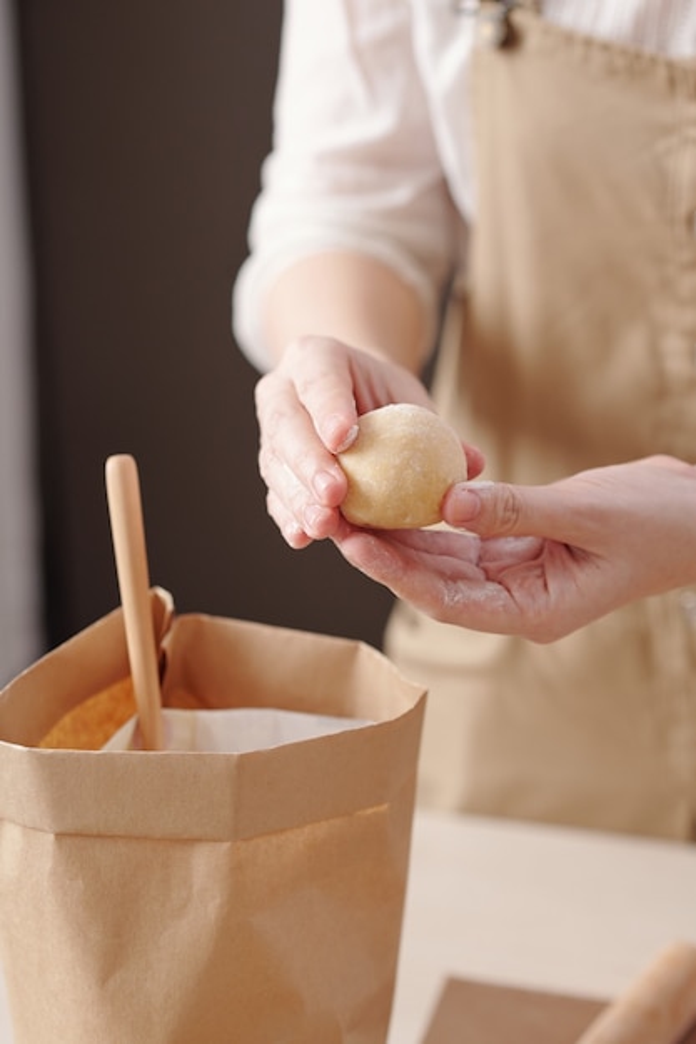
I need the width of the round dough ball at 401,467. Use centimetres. 5.7 centimetres
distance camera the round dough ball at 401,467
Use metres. 0.909 metres
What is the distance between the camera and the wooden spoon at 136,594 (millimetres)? 857 millimetres
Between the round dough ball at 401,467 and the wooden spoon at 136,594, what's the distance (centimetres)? 13.3 centimetres
